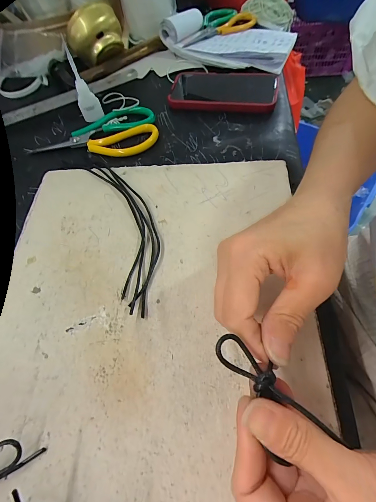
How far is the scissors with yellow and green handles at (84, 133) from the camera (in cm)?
39.1
